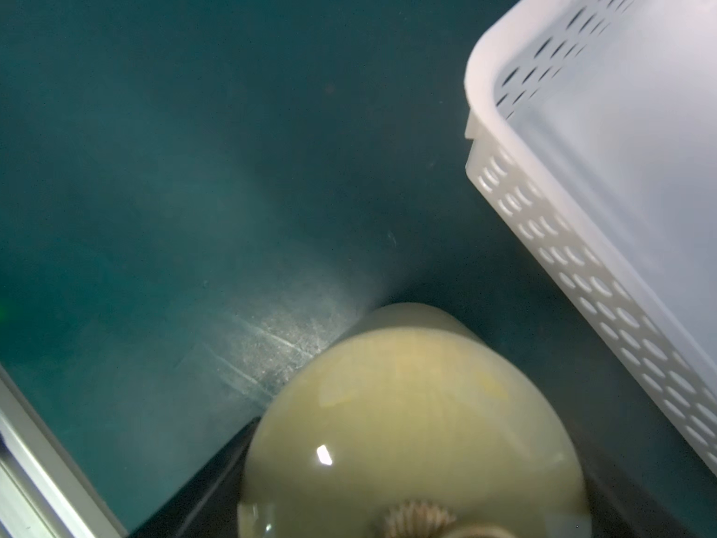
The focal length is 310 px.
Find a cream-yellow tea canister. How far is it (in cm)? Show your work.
Location: (408, 401)
Edge pixels: (256, 430), (566, 430)
Span in pixels = 566 - 256 = 310 px
Actual span ~ 7.1 cm
Depth = focal length * actual span / span in pixels = 310 * 7.1 / 310 = 7.1 cm
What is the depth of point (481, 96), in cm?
10.3
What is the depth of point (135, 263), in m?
0.187
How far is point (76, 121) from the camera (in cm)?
19.1
